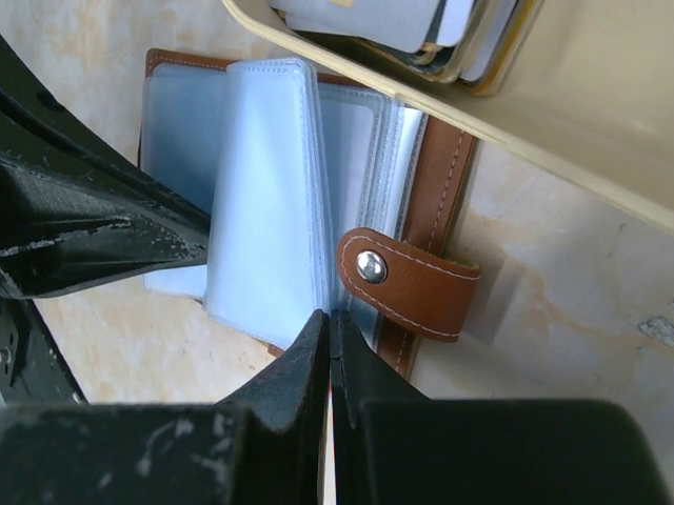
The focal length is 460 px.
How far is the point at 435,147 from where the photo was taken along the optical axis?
126 mm

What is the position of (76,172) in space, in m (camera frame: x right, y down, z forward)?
(-0.088, -0.027, 0.154)

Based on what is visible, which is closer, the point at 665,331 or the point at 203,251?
the point at 665,331

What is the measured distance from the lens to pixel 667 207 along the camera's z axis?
0.206 ft

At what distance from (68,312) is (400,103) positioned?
0.939 ft

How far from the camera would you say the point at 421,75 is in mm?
106

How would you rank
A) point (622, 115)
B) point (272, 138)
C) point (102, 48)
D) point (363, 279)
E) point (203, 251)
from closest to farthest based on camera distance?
point (622, 115) → point (363, 279) → point (272, 138) → point (203, 251) → point (102, 48)

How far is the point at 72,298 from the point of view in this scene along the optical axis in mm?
306

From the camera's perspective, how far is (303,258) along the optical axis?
0.15 m

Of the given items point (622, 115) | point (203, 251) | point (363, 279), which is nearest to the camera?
point (622, 115)

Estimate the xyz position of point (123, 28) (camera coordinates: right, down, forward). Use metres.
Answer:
(-0.108, -0.113, 0.230)

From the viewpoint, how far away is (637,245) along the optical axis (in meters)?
0.10

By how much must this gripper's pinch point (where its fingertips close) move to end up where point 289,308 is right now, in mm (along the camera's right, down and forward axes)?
(-15, -2, 10)

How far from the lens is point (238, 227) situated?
16.4 centimetres

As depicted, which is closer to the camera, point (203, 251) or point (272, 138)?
point (272, 138)

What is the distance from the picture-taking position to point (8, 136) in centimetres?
14.3

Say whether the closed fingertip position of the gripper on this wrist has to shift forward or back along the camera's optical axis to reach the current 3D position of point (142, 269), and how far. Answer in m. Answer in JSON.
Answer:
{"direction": "forward", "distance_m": 0.032}

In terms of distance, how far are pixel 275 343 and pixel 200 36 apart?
13.1 cm

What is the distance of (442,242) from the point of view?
128mm

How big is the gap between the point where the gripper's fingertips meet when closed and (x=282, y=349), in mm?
40

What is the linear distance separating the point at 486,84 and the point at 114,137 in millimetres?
209

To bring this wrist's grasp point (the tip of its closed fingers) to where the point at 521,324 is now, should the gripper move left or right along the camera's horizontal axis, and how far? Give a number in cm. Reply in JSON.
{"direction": "right", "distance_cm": 5.1}

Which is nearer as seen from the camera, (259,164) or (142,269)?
(259,164)

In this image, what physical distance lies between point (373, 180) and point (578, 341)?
2.76 inches

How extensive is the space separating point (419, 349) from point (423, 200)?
0.152 ft

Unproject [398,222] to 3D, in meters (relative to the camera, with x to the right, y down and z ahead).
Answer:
(0.018, -0.009, 0.134)

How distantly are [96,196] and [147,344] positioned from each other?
116 millimetres
